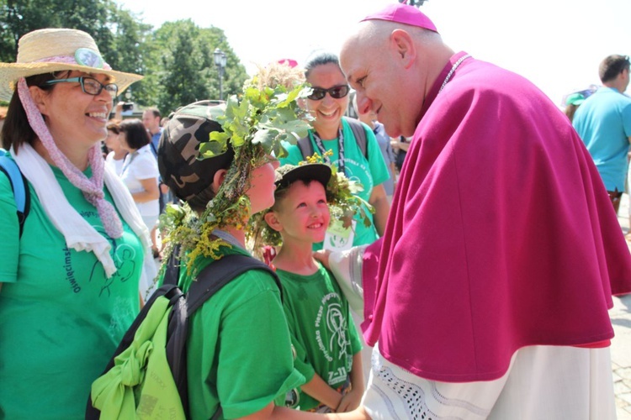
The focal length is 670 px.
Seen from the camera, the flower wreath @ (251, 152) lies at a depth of 113 cm.
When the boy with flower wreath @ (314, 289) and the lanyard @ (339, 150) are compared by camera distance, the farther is the lanyard.
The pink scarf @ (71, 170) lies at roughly 137 cm from the camera.
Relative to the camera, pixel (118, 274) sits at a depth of 136 cm.
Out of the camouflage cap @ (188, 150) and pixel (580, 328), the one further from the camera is the camouflage cap @ (188, 150).
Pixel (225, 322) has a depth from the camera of 105 cm.
